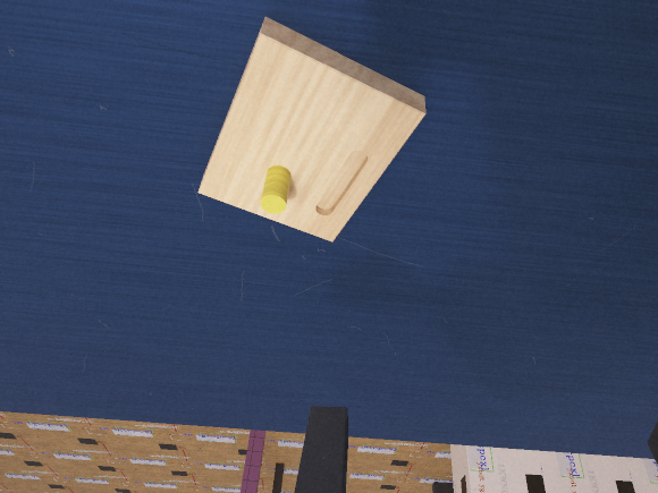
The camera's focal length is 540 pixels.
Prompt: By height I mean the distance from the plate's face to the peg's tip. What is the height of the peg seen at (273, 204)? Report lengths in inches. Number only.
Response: 0.6

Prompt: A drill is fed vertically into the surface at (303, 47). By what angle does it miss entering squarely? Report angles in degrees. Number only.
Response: 89

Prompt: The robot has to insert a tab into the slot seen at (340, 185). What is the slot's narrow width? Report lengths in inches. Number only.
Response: 0.3

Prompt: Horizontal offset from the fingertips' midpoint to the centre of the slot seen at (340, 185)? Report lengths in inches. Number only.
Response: 1.8

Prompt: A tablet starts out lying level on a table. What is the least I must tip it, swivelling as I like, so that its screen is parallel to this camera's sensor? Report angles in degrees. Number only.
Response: 48

